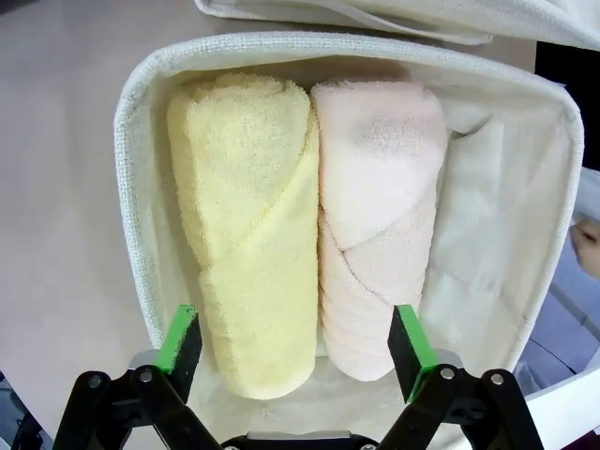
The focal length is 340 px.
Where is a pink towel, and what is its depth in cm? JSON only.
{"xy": [384, 140], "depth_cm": 15.5}
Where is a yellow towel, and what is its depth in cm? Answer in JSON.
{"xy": [245, 130], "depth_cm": 14.5}
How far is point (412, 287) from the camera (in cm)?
20.5
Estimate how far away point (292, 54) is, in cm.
11.0
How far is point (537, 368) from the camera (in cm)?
144.7
